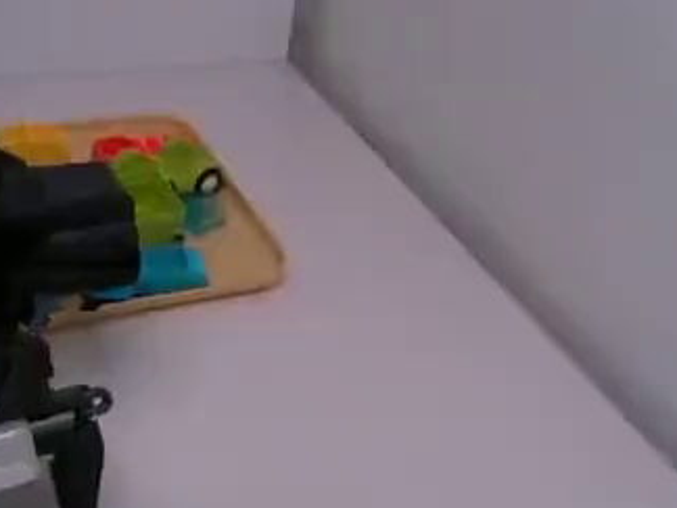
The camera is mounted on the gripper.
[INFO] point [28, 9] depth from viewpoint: 0.802 m
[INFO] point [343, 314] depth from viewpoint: 0.616 m
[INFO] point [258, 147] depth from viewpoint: 0.799 m
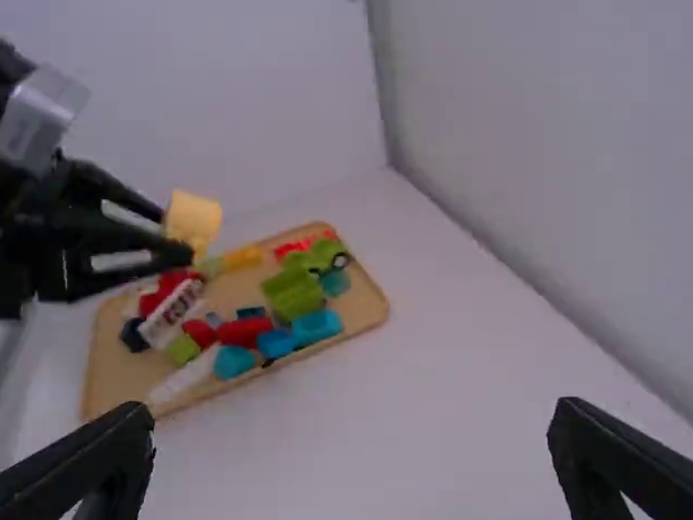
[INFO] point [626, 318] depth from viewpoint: 0.433 m
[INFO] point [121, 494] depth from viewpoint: 0.083 m
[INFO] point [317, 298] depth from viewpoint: 0.535 m
